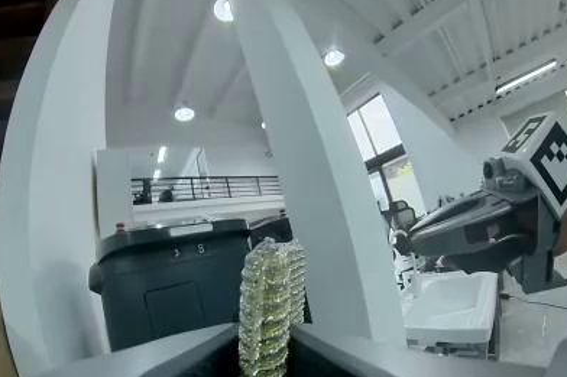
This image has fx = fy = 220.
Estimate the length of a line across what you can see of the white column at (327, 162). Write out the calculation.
Real span ≈ 30.3 cm
Edge pixels: (277, 175), (359, 154)
Span in pixels = √((359 - 277)² + (175 - 154)²) = 85 px
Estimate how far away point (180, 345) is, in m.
0.08
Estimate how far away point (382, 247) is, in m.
0.66
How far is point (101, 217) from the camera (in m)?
1.44
